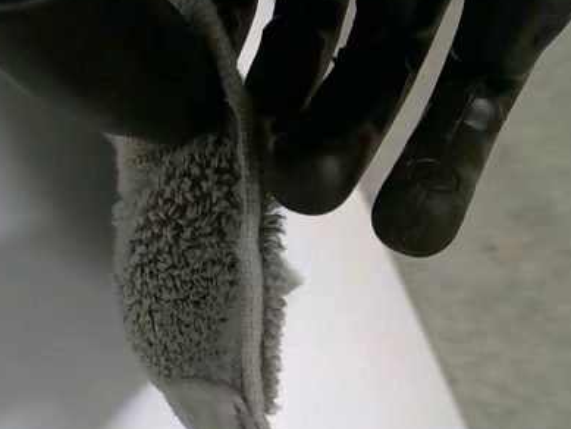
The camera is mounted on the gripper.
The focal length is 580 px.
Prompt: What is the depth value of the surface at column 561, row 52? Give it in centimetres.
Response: 59.4cm

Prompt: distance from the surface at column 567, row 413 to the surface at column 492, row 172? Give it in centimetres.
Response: 27.5cm

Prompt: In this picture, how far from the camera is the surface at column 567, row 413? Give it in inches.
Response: 25.2in

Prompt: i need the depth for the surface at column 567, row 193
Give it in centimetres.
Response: 61.0cm

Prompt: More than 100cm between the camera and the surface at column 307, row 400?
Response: No

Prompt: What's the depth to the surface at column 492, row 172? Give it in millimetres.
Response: 640mm

